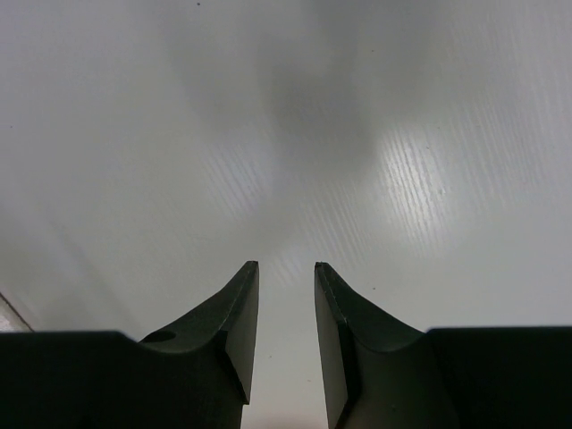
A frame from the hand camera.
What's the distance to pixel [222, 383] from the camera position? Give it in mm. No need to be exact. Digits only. 67
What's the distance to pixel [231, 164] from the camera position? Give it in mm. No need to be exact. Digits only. 240
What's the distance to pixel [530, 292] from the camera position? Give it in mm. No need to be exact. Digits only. 238
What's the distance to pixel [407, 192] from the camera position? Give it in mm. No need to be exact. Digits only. 225
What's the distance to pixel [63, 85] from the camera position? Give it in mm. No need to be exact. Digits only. 238
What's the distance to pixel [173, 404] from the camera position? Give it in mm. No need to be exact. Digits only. 49
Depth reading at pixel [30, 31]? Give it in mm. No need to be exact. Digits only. 226
